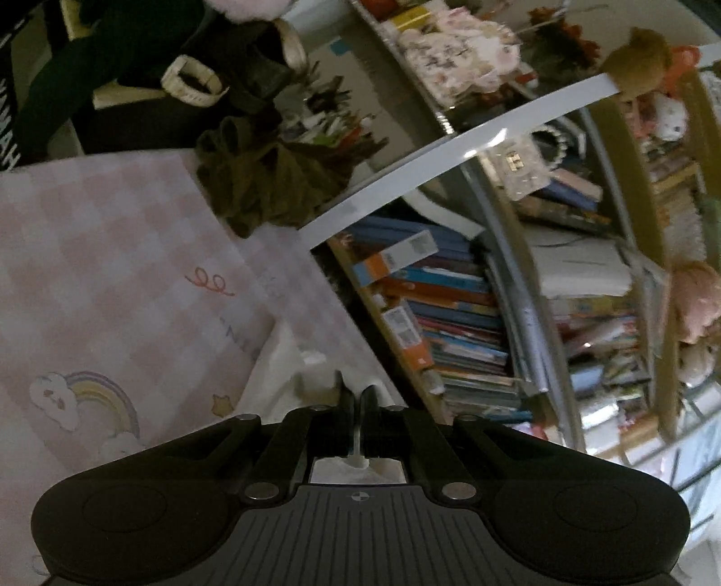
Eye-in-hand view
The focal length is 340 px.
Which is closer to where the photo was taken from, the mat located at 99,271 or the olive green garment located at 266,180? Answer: mat
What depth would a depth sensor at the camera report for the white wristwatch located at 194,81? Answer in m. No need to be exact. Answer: 0.30
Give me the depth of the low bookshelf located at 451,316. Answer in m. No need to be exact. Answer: 0.63
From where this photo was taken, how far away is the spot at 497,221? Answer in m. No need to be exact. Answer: 0.55
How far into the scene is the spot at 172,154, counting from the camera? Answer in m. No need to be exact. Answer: 0.30
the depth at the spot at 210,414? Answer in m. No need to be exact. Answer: 0.24
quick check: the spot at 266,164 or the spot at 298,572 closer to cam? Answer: spot at 298,572
